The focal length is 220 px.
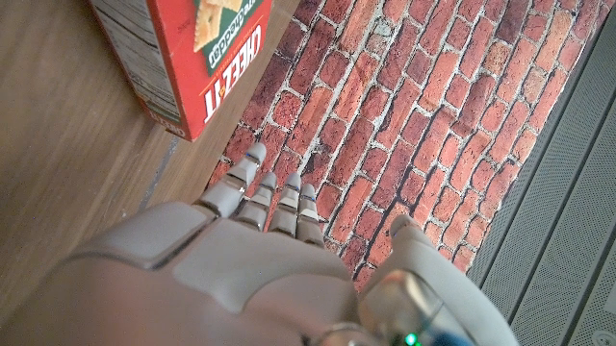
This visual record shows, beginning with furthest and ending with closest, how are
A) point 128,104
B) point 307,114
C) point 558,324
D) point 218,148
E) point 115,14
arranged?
point 558,324
point 307,114
point 218,148
point 128,104
point 115,14

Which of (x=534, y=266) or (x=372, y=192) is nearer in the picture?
(x=372, y=192)

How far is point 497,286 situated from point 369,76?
1.48 meters

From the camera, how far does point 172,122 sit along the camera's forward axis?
0.666 ft

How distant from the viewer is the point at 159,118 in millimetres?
208

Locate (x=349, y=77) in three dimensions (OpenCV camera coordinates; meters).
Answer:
(0.110, -0.273, 0.616)

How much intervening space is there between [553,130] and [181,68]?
221.3 centimetres

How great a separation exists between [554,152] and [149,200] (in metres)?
2.14

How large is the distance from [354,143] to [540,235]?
142.6cm

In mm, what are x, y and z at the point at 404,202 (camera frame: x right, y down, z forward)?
(290, 63, 668)

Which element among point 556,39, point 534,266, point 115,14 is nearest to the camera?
point 115,14

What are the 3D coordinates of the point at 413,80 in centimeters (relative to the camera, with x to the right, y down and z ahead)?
(30.5, -27.7, 64.3)

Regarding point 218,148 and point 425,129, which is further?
point 425,129

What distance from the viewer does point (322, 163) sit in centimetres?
63.1

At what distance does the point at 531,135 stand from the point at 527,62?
0.21 m

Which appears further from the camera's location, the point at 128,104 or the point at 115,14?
the point at 128,104

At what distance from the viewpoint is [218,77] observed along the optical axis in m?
0.20

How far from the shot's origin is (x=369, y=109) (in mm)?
631

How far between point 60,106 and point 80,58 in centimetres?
3.1

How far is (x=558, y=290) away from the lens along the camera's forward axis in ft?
3.60

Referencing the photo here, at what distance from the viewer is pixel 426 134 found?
66.2 centimetres

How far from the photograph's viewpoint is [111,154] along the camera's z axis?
19.8 cm

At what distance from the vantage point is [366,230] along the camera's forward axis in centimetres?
66.3
